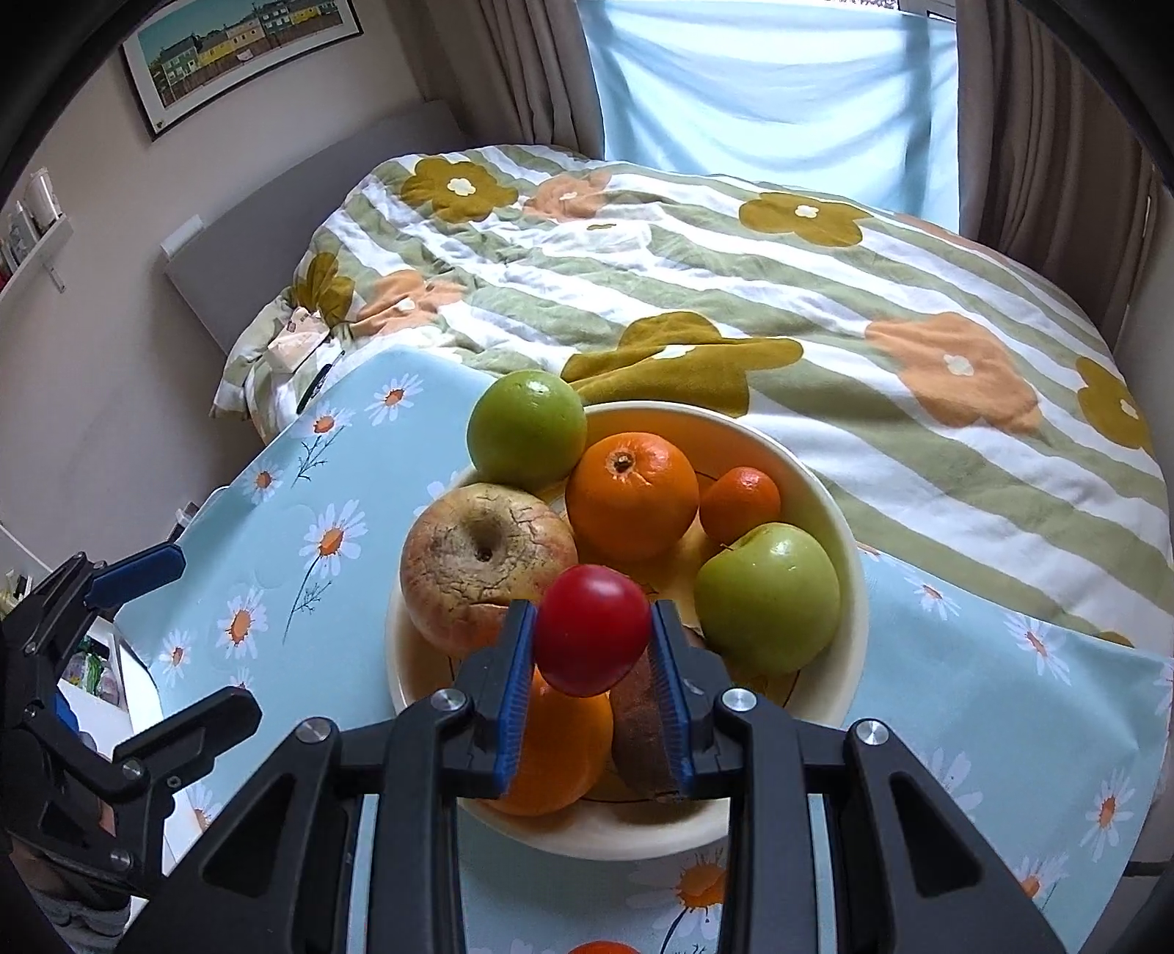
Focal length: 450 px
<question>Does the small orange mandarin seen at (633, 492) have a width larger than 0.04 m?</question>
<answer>yes</answer>
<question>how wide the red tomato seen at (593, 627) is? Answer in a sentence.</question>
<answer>To grasp the red tomato seen at (593, 627), the gripper must open about 0.030 m.</answer>
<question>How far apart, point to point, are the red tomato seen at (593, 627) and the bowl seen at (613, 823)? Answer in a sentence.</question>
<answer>distance from the red tomato seen at (593, 627) to the bowl seen at (613, 823) is roughly 0.087 m</answer>
